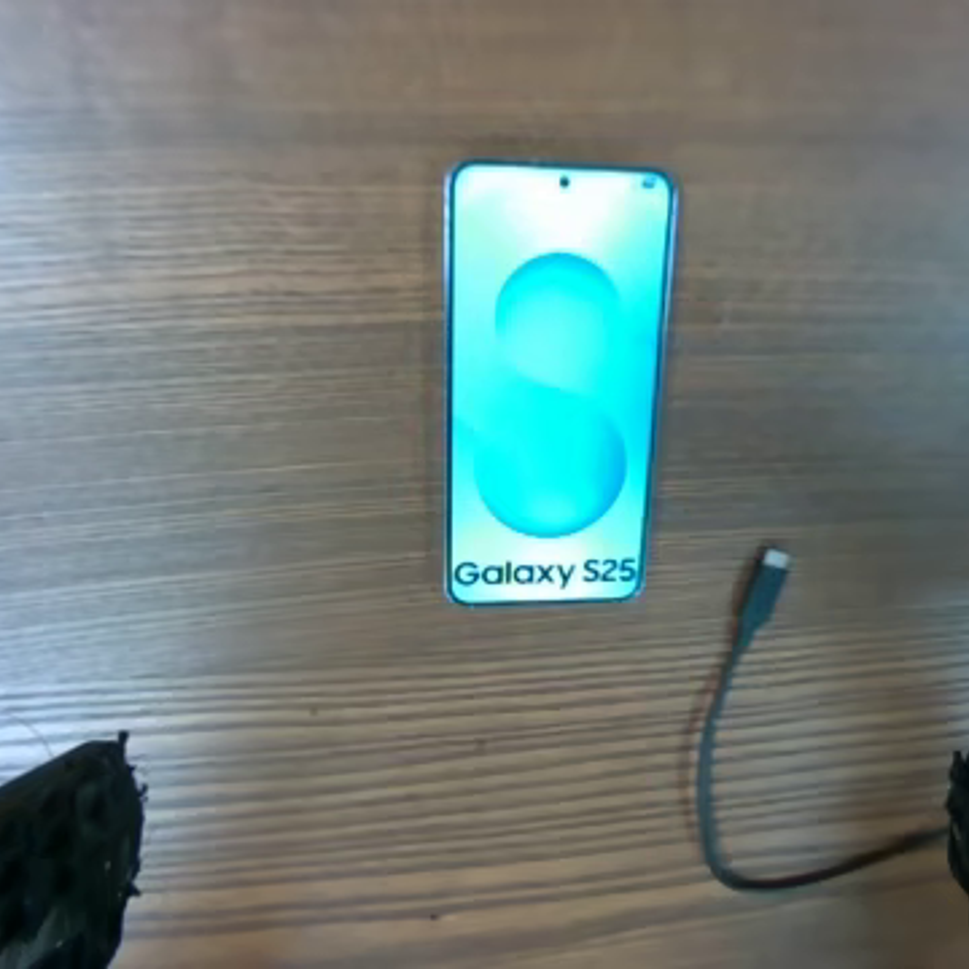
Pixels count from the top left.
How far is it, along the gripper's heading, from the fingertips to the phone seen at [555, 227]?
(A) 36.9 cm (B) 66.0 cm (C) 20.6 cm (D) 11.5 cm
C
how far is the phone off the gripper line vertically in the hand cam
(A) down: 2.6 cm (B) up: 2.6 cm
B
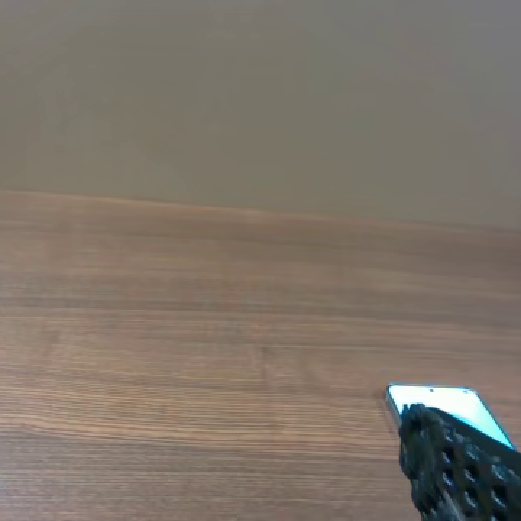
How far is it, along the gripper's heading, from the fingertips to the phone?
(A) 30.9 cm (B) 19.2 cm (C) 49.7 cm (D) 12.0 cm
B
